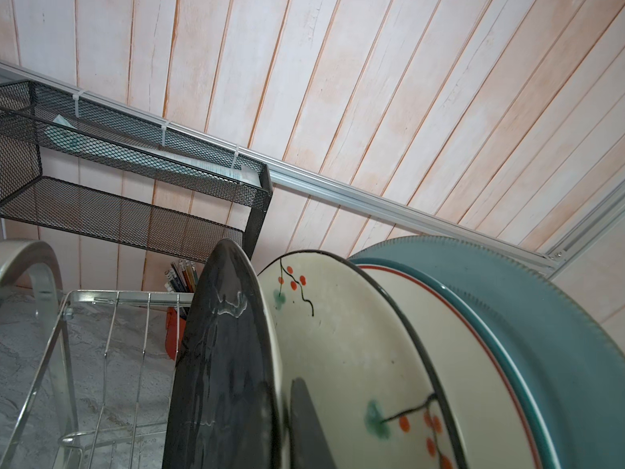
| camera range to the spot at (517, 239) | 27.7 in |
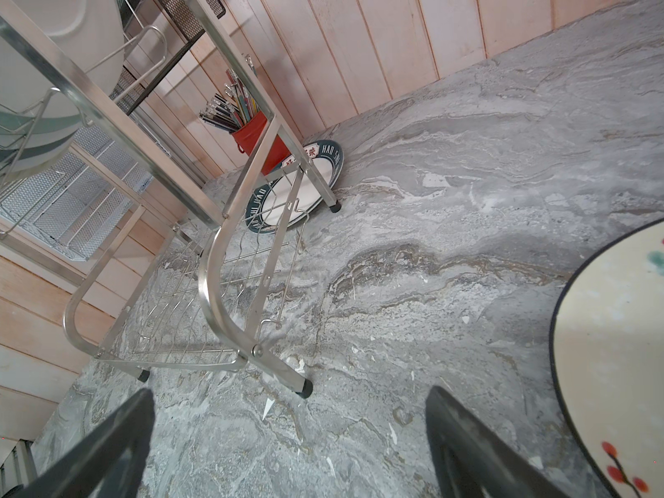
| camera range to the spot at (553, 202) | 10.3 in |
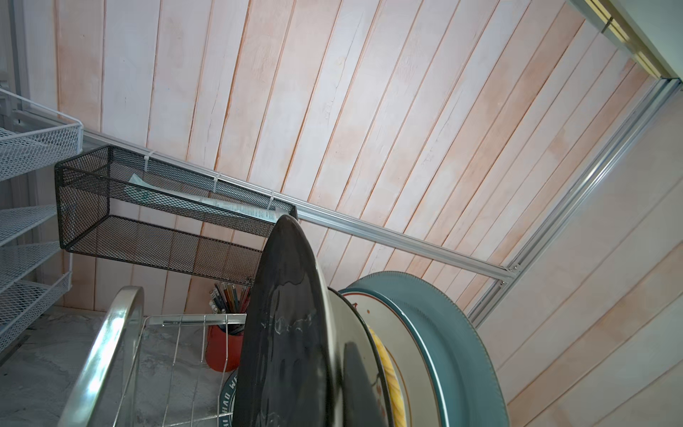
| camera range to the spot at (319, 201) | 22.6 in |
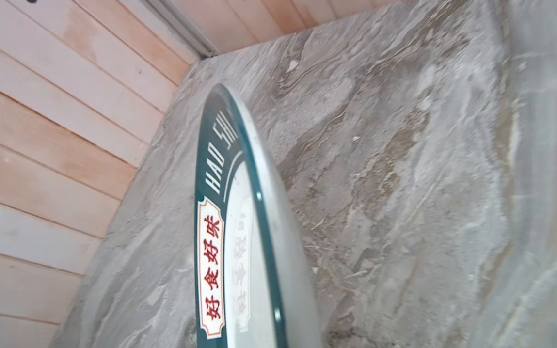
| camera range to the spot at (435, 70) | 13.2 in |
